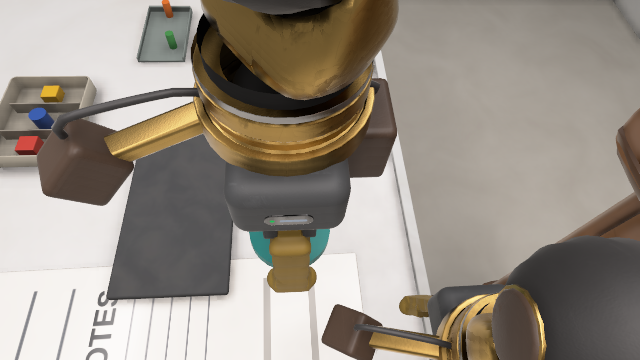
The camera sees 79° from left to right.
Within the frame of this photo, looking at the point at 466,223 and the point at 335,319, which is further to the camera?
the point at 466,223

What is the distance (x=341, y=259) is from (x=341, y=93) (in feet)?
1.649

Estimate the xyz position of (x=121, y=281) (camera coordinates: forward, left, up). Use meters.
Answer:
(0.559, 0.285, -0.146)

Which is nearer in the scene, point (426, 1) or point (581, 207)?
point (581, 207)

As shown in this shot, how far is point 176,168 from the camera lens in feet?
2.165

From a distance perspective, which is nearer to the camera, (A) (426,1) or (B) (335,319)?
(B) (335,319)

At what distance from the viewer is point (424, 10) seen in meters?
2.174

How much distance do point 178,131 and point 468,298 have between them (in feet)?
0.614

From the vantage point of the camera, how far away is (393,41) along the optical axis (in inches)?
79.95

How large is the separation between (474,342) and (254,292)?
0.453 m

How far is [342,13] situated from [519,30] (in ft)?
8.008

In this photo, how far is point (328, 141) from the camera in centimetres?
13.8

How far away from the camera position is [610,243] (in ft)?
0.431

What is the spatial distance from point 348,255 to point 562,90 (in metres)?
1.827

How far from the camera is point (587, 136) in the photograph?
177.7 centimetres

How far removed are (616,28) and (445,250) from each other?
5.860 feet

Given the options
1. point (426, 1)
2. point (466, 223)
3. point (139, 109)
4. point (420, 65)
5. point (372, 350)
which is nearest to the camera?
point (372, 350)

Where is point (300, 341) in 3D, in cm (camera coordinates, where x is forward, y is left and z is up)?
(54.4, 2.7, -22.6)

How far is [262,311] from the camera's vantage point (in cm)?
56.2

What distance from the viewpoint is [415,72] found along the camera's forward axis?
1925mm

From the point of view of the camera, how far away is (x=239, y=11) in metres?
0.113

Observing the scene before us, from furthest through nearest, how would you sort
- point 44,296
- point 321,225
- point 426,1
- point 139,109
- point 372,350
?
1. point 426,1
2. point 139,109
3. point 44,296
4. point 372,350
5. point 321,225

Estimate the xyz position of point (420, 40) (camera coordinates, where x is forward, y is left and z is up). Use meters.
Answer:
(2.046, -0.528, 0.733)
